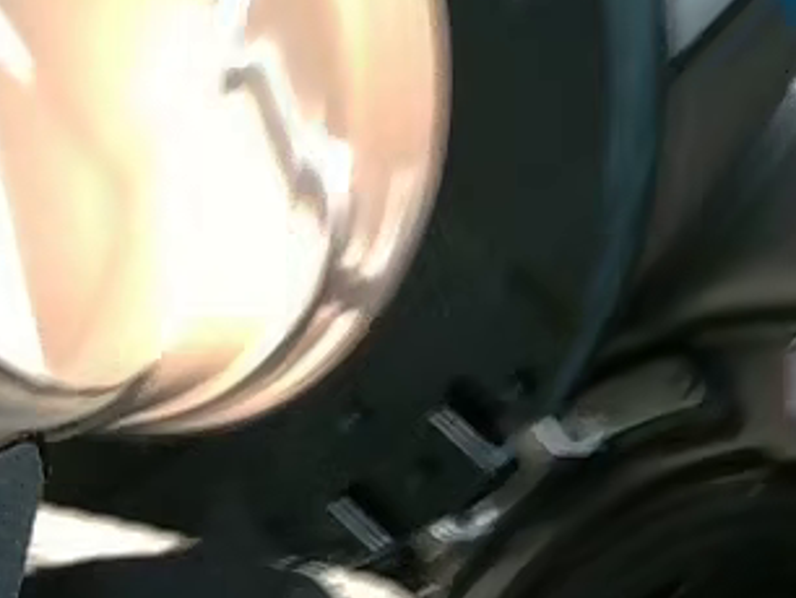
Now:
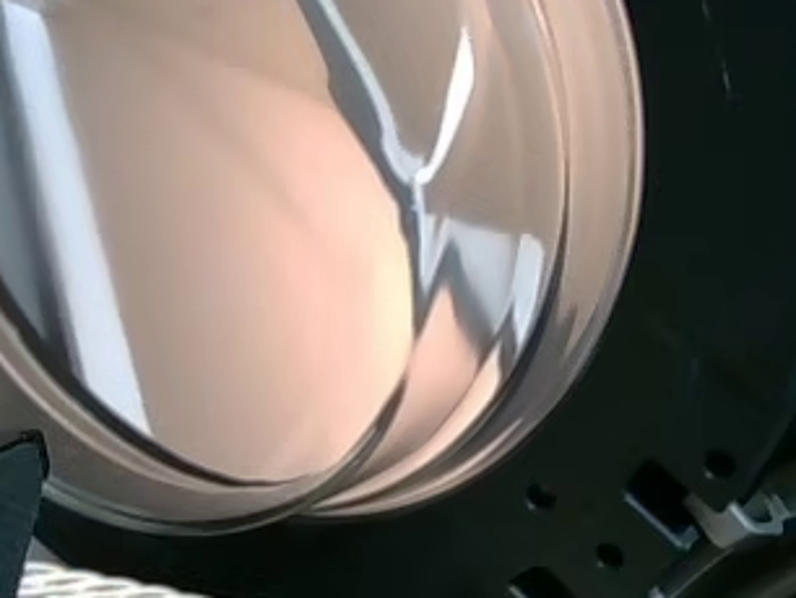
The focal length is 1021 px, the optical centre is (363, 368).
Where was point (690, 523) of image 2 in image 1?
[504, 441]
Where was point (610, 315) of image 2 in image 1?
[422, 235]
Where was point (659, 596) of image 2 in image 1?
[490, 512]
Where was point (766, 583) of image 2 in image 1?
[582, 498]
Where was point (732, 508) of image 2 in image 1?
[543, 425]
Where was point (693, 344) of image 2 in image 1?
[495, 263]
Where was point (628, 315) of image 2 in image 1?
[433, 234]
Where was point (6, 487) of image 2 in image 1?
on the gripper
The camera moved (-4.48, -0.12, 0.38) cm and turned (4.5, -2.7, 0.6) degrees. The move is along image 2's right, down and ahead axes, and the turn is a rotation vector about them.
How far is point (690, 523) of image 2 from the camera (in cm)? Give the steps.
Match in image 1: (504, 441)
Lens distortion: small
Without the rotation = (504, 441) rotated by (-4.5, 2.7, -0.6) degrees = (556, 521)
Shift in x = 556 − 690 = -134 px
Pixels from centre = 556 − 363 = 193 px
Depth = (focal length × move right − pixels from centre × move ahead) ÷ shift = (1021 × (-4.48) − 193 × 0.38) ÷ (-134) = (-4574.08 − 73.34) ÷ (-134) = -4647.42 ÷ (-134) = 34.7 cm
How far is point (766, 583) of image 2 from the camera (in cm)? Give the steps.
Match in image 1: (582, 498)
Lens distortion: small
Without the rotation = (582, 498) rotated by (-4.5, 2.7, -0.6) degrees = (638, 580)
Shift in x = 638 − 766 = -128 px
Pixels from centre = 638 − 363 = 275 px
Depth = (focal length × move right − pixels from centre × move ahead) ÷ shift = (1021 × (-4.48) − 275 × 0.38) ÷ (-128) = (-4574.08 − 104.5) ÷ (-128) = -4678.58 ÷ (-128) = 36.6 cm
